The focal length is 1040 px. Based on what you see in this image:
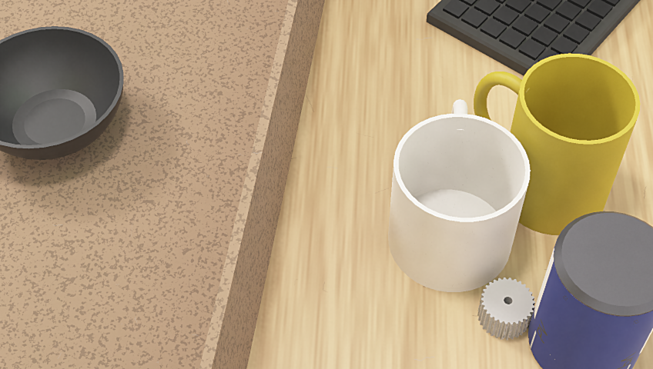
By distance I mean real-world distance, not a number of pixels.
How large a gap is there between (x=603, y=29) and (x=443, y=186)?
0.213m

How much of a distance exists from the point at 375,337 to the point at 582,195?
0.175m

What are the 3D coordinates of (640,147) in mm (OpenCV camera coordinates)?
(245, -29, 810)

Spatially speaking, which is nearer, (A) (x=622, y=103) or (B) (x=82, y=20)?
(A) (x=622, y=103)

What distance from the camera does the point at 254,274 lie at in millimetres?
686

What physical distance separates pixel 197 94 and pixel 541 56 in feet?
0.928

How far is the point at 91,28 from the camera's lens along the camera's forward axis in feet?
2.903

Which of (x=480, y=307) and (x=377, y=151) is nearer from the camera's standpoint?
(x=480, y=307)

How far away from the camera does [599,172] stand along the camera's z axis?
70.4 cm

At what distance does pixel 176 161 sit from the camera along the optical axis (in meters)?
0.800

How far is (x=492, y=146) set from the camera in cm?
72.5

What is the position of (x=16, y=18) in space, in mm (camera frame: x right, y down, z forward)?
(-267, -144, 893)

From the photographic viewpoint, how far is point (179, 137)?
81.5 centimetres

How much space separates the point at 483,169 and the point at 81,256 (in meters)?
0.298

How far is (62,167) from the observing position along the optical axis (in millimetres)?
797

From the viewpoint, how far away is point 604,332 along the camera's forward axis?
621 millimetres

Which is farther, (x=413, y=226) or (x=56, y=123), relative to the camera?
(x=56, y=123)
